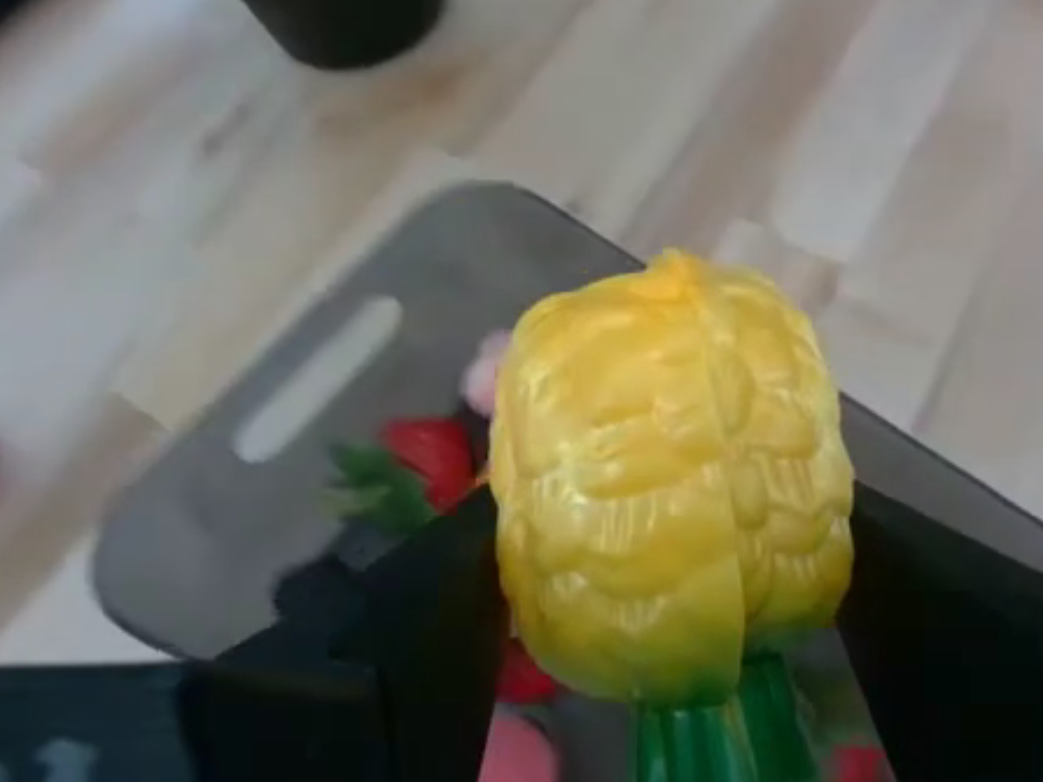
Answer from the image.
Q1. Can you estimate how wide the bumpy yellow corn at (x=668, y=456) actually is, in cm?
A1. 4.3 cm.

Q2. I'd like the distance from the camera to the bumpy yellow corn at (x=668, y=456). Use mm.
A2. 84 mm.

